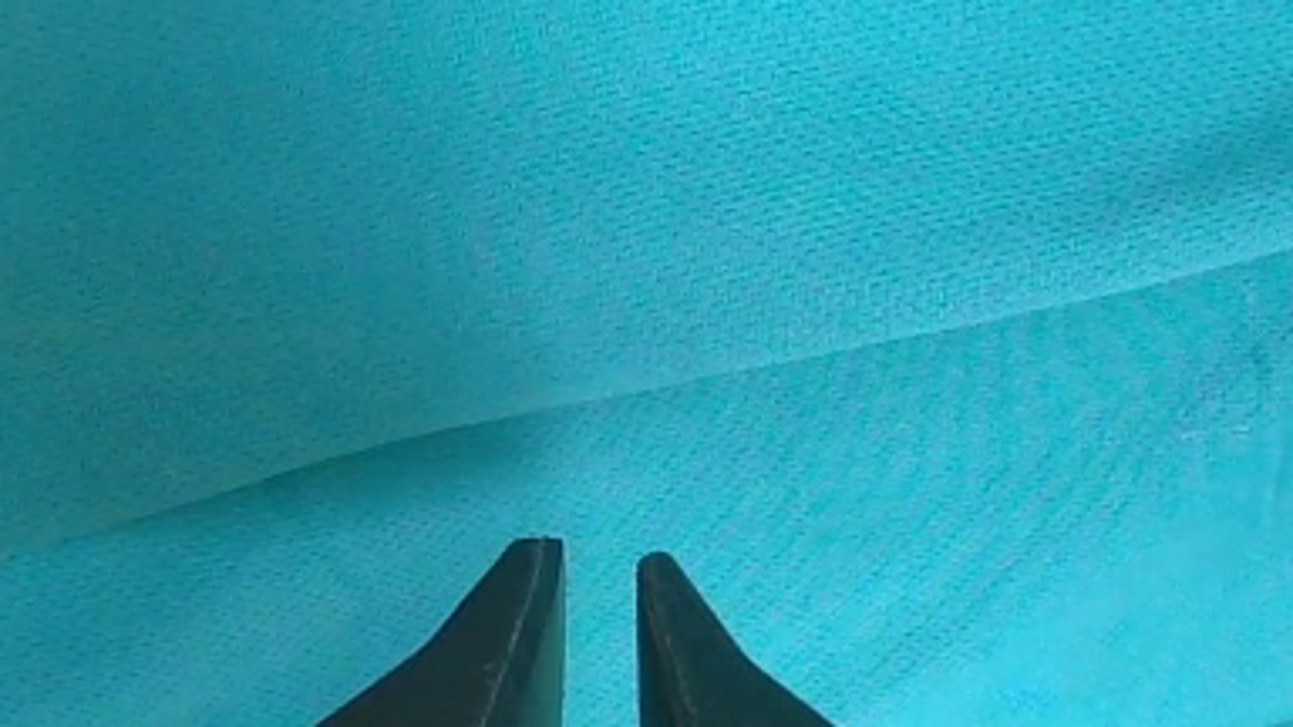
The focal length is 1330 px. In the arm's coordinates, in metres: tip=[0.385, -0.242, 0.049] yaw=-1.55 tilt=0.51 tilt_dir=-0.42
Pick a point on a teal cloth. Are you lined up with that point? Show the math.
Teal cloth: pixel (1001, 126)
Where the gripper would land: (543, 466)
Error right in the image ~ 0.057 m
Error up in the image ~ 0.044 m
Image right, in the arm's axes = (cos(yaw), sin(yaw)) = (cos(-1.55), sin(-1.55)) = (0.021, -1.000)
Image up, in the arm's axes = (-sin(yaw), cos(yaw)) = (1.000, 0.021)
Move = error right * image right + error up * image up = 0.057 * (0.021, -1.000) + 0.044 * (1.000, 0.021) = (0.045, -0.056) m
Goal = tip + move = (0.385, -0.242) + (0.045, -0.056) = (0.430, -0.298) m
Length of the move = sqrt(0.045**2 + (-0.056)**2) = 0.072 m
Lined up (within 0.02 m)? 0.072 >= 0.02, so no
